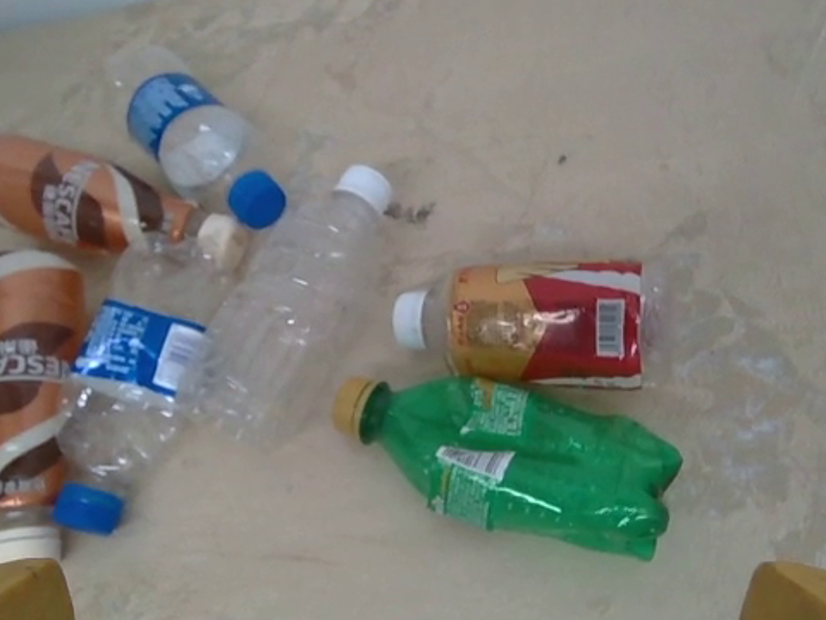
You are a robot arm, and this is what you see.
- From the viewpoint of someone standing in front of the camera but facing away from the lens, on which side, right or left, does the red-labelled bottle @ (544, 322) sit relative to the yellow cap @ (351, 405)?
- right
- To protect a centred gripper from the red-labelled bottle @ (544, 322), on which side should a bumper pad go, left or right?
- right
